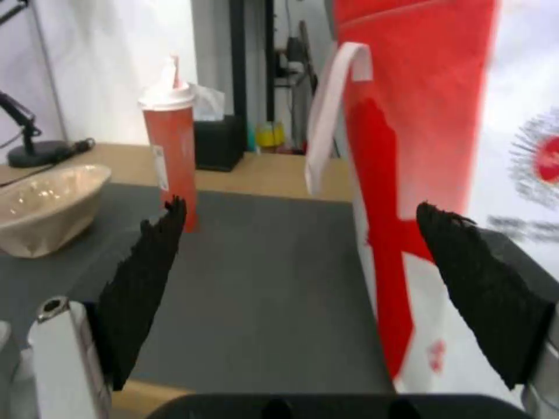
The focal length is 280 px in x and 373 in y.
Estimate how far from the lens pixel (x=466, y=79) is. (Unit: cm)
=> 16.5
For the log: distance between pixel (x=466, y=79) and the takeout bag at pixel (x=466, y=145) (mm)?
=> 29
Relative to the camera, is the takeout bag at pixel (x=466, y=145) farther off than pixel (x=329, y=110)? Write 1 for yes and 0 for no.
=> 0
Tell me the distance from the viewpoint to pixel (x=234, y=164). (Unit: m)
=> 0.775
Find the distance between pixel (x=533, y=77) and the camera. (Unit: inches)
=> 6.1
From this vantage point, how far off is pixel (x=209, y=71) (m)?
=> 0.924
